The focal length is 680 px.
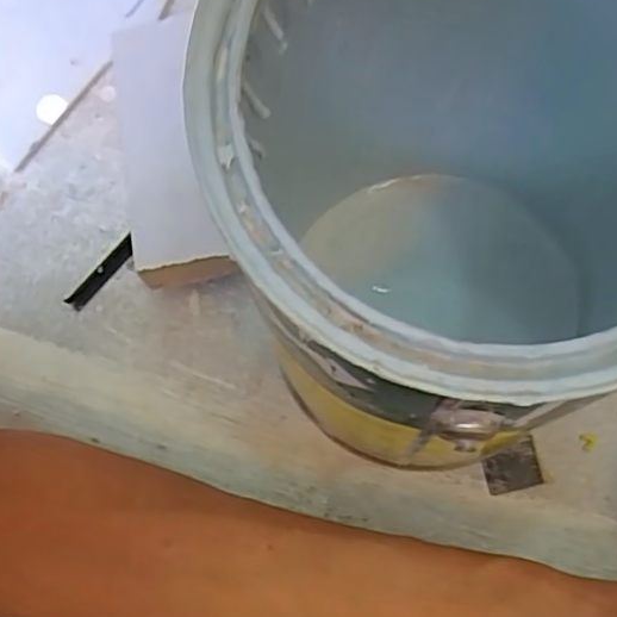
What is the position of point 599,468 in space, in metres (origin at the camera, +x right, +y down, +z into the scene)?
(0.155, 0.086, 0.347)

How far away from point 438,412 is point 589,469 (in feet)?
0.67

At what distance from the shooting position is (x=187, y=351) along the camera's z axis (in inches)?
14.94

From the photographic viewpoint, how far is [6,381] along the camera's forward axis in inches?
15.11

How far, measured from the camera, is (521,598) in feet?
0.80

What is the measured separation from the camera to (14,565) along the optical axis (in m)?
0.25

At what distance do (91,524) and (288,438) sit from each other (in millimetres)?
132

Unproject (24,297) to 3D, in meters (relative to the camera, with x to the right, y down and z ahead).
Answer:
(-0.161, -0.002, 0.400)

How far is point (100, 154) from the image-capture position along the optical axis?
1.403 ft

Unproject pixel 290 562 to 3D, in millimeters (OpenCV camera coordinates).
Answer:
(-7, 100, 251)

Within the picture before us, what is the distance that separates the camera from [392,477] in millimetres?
350

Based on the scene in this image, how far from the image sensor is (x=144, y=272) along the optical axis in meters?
0.37

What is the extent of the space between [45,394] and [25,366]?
0.02 meters

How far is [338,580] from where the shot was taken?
0.813 feet

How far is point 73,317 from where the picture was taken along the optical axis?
1.293 ft

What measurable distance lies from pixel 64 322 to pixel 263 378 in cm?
11.8

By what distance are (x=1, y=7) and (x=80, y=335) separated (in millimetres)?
222

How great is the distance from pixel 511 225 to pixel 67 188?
10.03 inches
